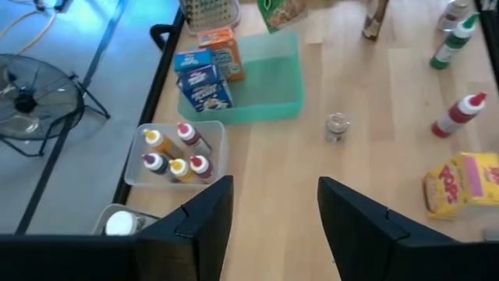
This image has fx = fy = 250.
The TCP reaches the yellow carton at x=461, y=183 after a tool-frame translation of 26.9 centimetres right, 10.8 centimetres down and 19.9 centimetres forward.
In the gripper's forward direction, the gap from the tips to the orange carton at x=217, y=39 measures 43.0 centimetres.
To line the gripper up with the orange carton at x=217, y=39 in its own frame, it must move 7.8 centimetres up.
